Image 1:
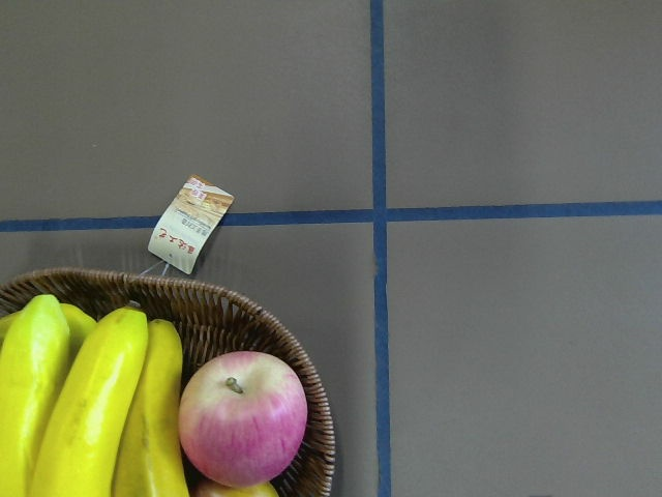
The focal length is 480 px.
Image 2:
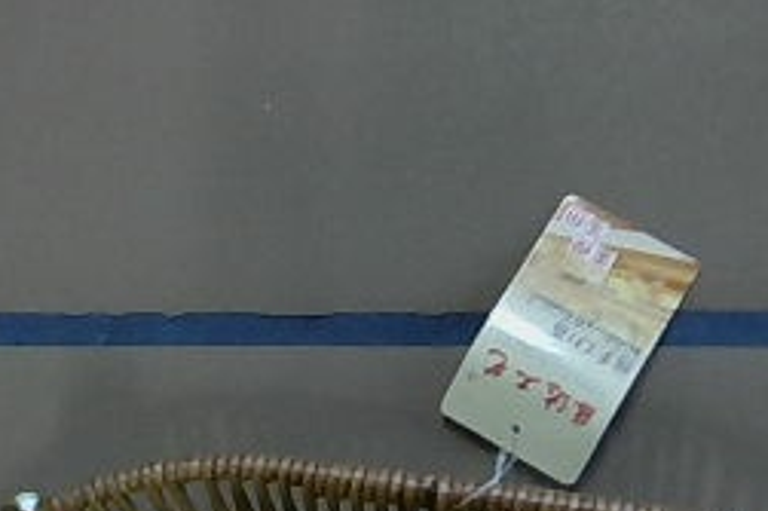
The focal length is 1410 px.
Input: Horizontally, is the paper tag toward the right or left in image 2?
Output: right
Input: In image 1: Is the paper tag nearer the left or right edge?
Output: left
